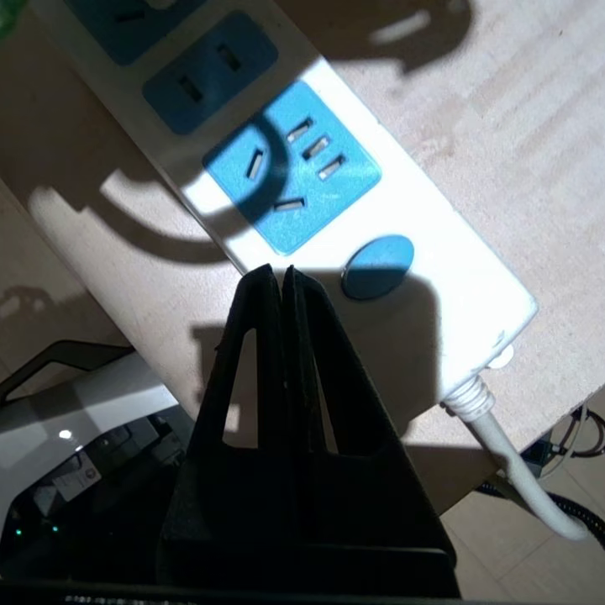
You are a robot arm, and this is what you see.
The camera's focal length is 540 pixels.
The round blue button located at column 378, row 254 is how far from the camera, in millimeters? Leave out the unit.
134
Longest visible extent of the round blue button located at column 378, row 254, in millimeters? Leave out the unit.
20
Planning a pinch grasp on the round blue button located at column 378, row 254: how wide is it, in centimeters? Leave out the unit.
1.3
